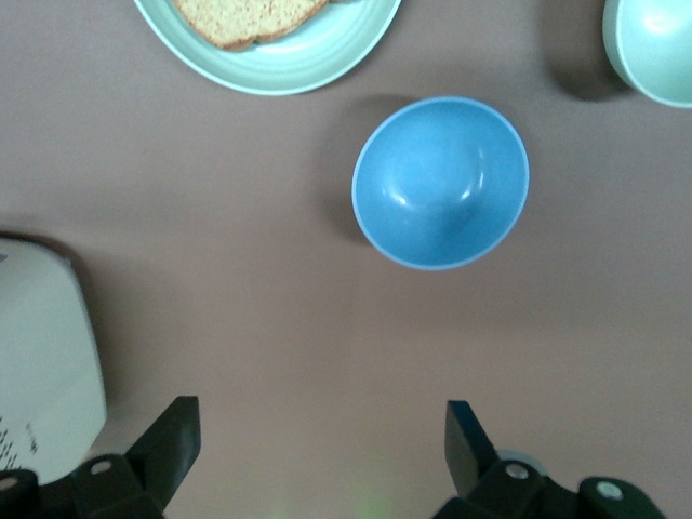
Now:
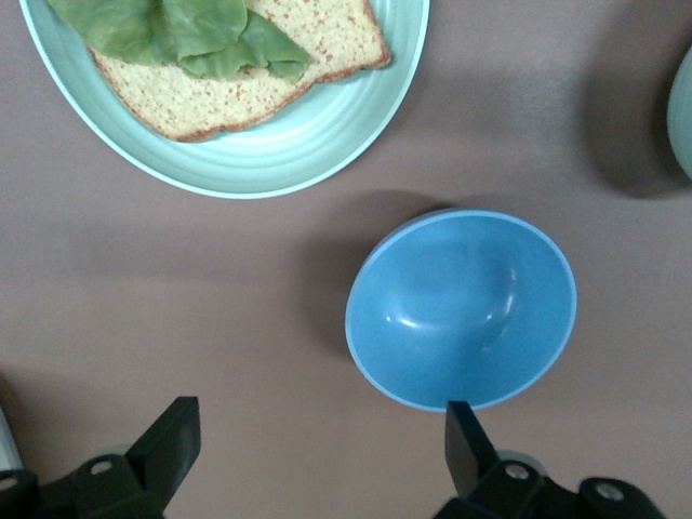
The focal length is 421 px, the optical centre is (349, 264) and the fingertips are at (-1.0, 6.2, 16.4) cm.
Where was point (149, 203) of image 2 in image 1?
[199, 102]
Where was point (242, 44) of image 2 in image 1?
out of view
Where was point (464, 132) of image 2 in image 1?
[444, 44]
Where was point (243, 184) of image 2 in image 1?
[272, 84]
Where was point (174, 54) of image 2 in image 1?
out of view
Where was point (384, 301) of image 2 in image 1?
[381, 177]
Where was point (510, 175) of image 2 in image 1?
[482, 80]
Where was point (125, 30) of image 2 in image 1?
out of view
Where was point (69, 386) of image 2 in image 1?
[129, 264]
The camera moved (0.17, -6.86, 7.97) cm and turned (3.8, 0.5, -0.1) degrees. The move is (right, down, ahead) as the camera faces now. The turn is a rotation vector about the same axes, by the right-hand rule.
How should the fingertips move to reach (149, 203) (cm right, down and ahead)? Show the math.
Same point in image 1: (199, 102)
Lens distortion: small
Without the rotation = (199, 102) rotated by (-3.8, -0.5, 0.1) degrees = (199, 133)
Shift in y = 133 - 203 = -70 px
Pixels from centre = 133 - 264 = -131 px
Depth = (focal length * move down - pixels from centre * move ahead) / shift = (421 * (-6.86) - (-131) * 7.97) / (-70) = (-2888.06 - (-1044.07)) / (-70) = -1843.99 / (-70) = 26.3 cm
Right of the camera = (x - centre x) * depth / focal length = (149 - 349) * 26.3 / 421 = -12.5 cm
Down from the camera = (y - centre y) * depth / focal length = (203 - 264) * 26.3 / 421 = -3.8 cm
From the fingertips = (right, down, depth) - fingertips = (-12.5, -3.8, 26.3) - (-1.0, 6.2, 16.4) = (-11.5, -10.0, 9.9) cm
If I closed now, would that point be between the fingertips? no
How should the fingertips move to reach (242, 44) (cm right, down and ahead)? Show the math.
Same point in image 1: out of view, so can't triangulate
Depth by eye ≈ 20.3 cm
Right of the camera = (x - centre x) * depth / focal length = (242 - 349) * 20.3 / 421 = -5.2 cm
Down from the camera = (y - centre y) * depth / focal length = (44 - 264) * 20.3 / 421 = -10.6 cm
From the fingertips = (right, down, depth) - fingertips = (-5.2, -10.6, 20.3) - (-1.0, 6.2, 16.4) = (-4.2, -16.8, 3.9) cm
If I closed now, would that point be between the fingertips? no
